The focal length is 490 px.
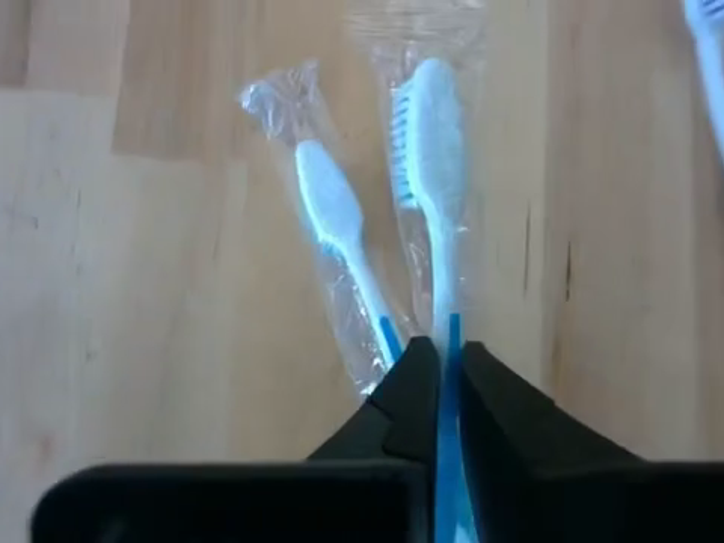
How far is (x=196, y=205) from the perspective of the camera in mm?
153

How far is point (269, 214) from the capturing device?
15.0 centimetres

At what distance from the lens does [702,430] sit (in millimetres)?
129

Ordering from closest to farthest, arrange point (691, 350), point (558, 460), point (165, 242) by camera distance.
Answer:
point (558, 460) < point (691, 350) < point (165, 242)

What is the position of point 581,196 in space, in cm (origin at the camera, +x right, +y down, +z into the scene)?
(6.5, -2.2, 13.9)

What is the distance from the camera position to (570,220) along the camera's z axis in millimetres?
138

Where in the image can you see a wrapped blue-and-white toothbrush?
(429, 151)

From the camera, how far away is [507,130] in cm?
14.4

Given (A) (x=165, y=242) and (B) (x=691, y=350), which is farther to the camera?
(A) (x=165, y=242)

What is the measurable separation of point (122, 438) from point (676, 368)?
161 mm

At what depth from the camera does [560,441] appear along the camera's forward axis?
61 millimetres

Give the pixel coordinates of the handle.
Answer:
[441,323]

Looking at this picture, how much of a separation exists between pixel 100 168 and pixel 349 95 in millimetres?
80

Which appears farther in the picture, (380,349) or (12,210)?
(12,210)

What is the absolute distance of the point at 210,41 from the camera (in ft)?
0.523

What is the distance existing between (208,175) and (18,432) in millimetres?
93

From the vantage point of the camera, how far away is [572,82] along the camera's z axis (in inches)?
5.77

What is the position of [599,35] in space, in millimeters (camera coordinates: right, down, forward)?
(73, -73, 145)

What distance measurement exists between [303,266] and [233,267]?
21 millimetres
